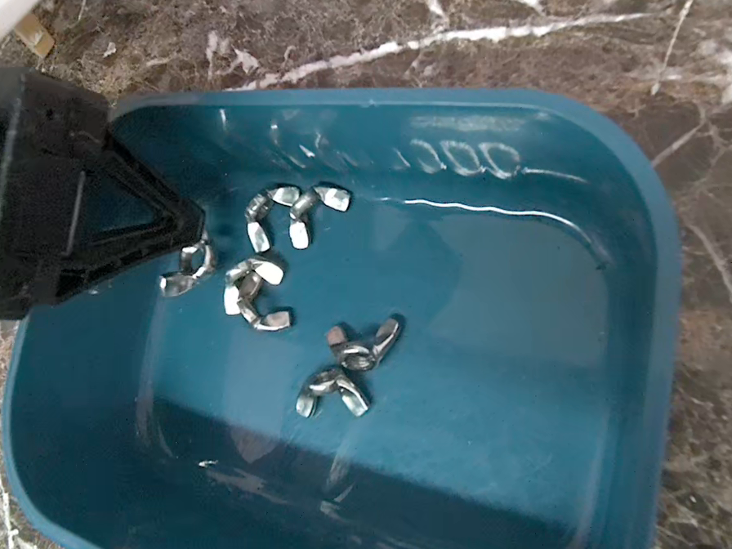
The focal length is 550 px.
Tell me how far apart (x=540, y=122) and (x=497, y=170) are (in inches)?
1.45

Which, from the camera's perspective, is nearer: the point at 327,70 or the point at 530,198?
the point at 530,198

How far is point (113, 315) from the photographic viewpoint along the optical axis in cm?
26.3

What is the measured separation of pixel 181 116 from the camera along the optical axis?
0.235m

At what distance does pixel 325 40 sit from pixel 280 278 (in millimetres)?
117

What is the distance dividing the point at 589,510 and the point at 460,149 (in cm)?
12.6

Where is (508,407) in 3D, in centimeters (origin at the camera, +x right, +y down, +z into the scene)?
(5.5, 4.7, 20.8)

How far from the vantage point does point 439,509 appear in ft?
0.696

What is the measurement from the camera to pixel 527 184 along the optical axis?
20.2 centimetres

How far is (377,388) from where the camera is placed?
233 millimetres

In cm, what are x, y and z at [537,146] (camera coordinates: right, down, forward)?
(5.6, -3.9, 17.5)

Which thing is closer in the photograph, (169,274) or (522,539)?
(522,539)

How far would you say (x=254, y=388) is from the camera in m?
0.259

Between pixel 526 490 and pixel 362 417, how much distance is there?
2.81 inches

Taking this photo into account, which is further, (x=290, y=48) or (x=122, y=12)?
(x=122, y=12)

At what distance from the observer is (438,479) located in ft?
0.704

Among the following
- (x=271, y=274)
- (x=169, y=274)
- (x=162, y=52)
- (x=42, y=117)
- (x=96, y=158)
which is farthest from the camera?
(x=162, y=52)

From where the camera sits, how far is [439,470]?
0.215 meters

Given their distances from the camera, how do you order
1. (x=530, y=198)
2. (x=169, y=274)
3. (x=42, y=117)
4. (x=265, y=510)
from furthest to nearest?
(x=169, y=274) > (x=265, y=510) > (x=530, y=198) > (x=42, y=117)

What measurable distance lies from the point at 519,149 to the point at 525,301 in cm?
5.9

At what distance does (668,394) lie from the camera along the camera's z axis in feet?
0.425

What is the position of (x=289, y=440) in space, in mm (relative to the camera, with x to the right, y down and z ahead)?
(-33, 69, 246)
